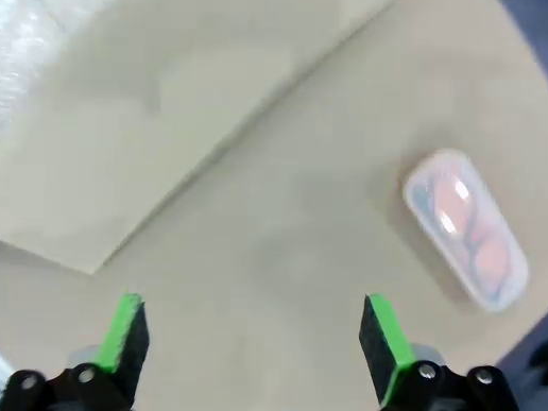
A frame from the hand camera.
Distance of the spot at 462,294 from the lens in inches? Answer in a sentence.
The camera sees the spot at 462,294 at a depth of 12.9 in.
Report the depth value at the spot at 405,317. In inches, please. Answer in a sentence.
The camera is separated from the spot at 405,317 by 13.0 in.
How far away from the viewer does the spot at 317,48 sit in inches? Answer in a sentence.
Relative to the camera, the spot at 317,48 sits at a depth of 10.0 in.
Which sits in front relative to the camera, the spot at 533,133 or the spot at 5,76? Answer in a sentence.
In the comparison between the spot at 533,133 and the spot at 5,76, the closer to the camera is the spot at 5,76.
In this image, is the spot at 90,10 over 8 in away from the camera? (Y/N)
Y
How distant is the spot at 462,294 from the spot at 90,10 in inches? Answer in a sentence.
distance from the spot at 90,10 to the spot at 462,294 is roughly 16.0 in
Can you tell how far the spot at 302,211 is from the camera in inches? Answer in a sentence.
The photo places the spot at 302,211 at a depth of 11.8 in.
